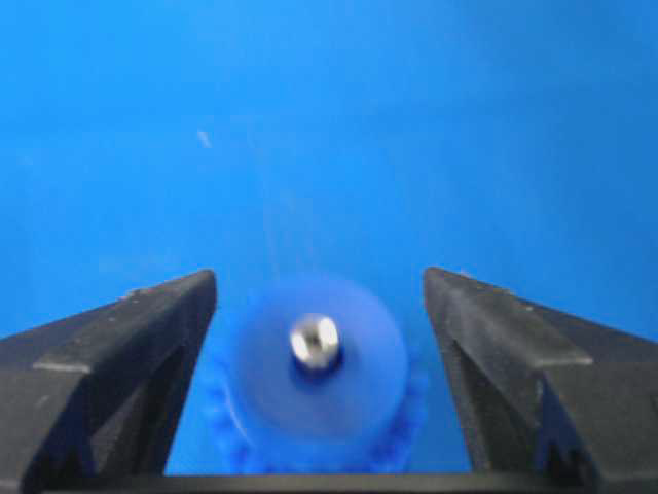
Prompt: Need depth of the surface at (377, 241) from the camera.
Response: 246 mm

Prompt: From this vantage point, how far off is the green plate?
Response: not in the image

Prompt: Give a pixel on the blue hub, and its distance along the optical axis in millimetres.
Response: (350, 395), 168 mm

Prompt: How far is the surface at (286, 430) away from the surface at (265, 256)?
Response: 88 mm

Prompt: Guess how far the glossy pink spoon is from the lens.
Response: no glossy pink spoon visible

